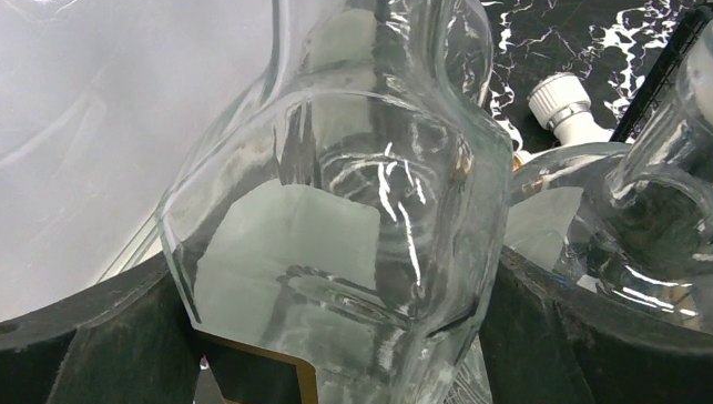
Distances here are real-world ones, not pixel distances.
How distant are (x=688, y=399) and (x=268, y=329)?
64 millimetres

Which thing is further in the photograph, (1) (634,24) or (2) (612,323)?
(1) (634,24)

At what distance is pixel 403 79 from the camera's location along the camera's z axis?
81mm

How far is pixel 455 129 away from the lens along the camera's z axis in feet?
0.280

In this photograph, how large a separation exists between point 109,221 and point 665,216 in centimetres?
33.3

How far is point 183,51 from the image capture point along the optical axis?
1.140ft

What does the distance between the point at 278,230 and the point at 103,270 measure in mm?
318

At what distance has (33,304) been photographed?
0.300m

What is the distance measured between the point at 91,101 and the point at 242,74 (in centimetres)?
15.8

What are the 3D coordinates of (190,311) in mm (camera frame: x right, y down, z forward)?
(-31, 20, 90)

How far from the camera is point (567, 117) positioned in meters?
0.335

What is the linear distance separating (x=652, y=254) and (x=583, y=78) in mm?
306

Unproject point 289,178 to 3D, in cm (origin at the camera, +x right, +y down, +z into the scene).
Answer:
(-1.1, -0.4, 8.2)

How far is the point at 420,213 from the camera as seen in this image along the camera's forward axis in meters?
0.083

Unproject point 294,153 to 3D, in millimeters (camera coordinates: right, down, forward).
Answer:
(-11, -8, 83)

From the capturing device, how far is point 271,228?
8.1 cm

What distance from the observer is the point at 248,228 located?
8.2cm

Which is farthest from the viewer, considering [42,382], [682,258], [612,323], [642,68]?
[642,68]

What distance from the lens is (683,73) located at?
9.5 centimetres

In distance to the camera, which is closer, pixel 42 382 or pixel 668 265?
pixel 42 382

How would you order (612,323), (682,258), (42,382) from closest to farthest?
(42,382), (612,323), (682,258)
